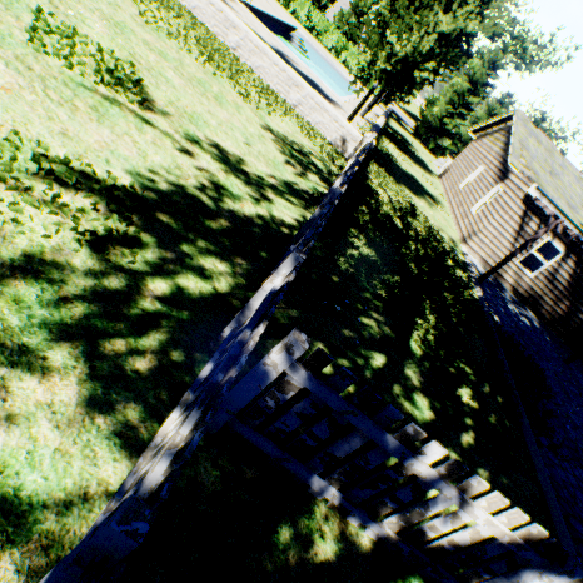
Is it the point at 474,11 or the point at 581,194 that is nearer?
the point at 474,11

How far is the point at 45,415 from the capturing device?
2.67 metres

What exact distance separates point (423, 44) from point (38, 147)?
1166 cm

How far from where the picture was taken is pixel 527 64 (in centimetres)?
6530

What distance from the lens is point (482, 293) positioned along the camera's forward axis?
43.8 ft

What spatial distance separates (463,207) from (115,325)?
65.7 ft

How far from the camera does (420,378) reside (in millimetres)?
6363

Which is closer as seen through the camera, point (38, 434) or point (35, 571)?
point (35, 571)

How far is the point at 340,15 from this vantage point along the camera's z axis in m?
53.2

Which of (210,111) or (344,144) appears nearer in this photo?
(210,111)

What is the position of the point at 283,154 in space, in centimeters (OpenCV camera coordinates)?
(-17, -319, 949)

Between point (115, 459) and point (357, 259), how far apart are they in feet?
19.7

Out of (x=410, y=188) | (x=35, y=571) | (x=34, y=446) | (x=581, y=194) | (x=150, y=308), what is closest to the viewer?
(x=35, y=571)

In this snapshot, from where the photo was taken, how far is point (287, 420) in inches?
123

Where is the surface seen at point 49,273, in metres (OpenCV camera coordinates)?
(-2.00, -0.14, 3.42)

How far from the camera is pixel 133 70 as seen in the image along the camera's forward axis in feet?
23.7

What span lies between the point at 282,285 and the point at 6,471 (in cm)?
209

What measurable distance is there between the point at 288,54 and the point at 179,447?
22842 millimetres

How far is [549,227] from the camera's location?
41.6 ft

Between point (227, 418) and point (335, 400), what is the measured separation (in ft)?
2.95

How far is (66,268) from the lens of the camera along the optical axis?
3562mm

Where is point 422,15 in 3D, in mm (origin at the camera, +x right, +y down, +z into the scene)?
(3715, -7771, 11383)

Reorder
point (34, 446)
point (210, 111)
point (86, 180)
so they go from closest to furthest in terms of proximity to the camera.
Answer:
point (34, 446) < point (86, 180) < point (210, 111)
